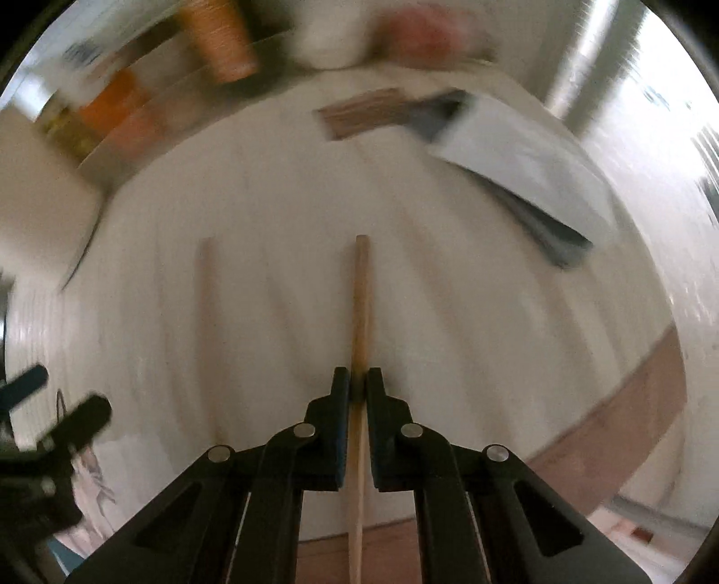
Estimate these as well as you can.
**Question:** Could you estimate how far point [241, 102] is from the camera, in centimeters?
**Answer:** Approx. 15.4 centimeters

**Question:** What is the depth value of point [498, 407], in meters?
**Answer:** Approx. 0.100 meters

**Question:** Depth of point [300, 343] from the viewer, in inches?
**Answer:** Approx. 4.5 inches

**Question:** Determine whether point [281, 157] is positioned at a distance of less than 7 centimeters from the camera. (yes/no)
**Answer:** No

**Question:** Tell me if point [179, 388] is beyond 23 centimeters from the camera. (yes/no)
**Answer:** No

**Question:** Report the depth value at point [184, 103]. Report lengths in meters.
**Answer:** Approx. 0.145 meters

